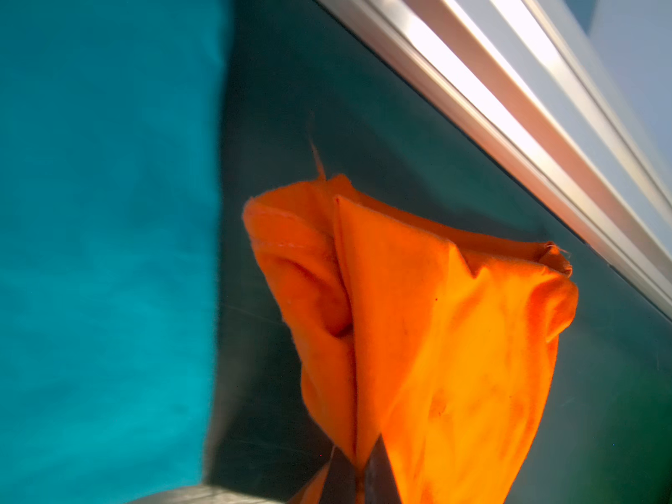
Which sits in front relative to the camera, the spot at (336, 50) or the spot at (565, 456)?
spot at (336, 50)
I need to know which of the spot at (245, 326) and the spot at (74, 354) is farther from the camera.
spot at (245, 326)
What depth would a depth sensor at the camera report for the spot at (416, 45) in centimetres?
14.7
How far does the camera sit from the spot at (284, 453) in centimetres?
16.8
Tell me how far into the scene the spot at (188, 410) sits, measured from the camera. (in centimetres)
13.2
